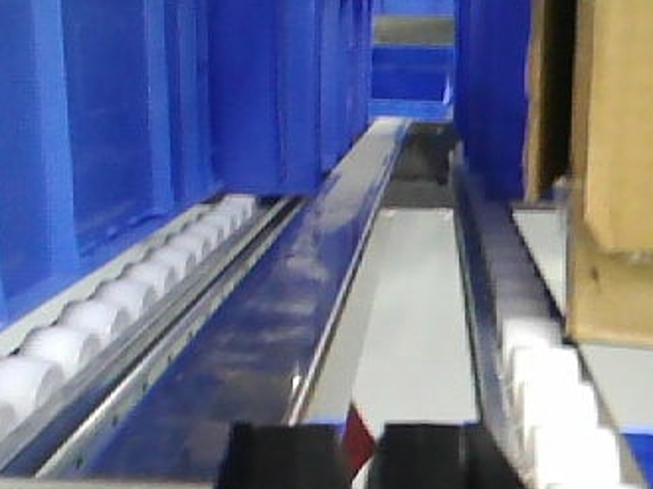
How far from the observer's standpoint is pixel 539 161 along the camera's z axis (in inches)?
14.32

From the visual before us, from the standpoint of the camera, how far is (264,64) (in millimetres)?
644

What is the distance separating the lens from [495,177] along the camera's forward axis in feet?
2.157

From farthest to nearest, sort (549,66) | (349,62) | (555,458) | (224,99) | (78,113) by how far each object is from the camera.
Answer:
(349,62) → (224,99) → (78,113) → (549,66) → (555,458)

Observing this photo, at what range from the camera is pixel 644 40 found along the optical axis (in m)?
0.309

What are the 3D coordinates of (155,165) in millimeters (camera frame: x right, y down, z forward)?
(-89, -41, 507)

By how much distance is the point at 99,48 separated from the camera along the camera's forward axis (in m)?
0.417

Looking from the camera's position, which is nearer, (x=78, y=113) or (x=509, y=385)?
(x=509, y=385)

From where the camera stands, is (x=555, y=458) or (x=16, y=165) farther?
(x=16, y=165)

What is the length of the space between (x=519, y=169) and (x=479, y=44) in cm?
8.7

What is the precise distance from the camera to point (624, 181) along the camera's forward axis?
31.7 cm

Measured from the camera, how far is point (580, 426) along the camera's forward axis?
11.10 inches

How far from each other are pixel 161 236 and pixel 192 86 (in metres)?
0.092

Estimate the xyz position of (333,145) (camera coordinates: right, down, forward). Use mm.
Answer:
(5, -76, 749)

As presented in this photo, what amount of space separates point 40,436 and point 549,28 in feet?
0.719

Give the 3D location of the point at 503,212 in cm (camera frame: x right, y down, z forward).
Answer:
(10.7, -1.9, 59.4)

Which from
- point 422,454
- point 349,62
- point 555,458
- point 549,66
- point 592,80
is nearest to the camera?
point 422,454

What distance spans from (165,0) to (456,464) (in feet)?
1.450

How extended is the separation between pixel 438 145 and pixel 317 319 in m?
0.822

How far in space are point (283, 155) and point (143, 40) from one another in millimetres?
195

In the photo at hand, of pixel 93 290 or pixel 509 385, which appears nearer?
pixel 509 385

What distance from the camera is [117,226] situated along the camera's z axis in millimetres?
448

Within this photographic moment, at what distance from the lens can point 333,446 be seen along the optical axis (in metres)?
0.107
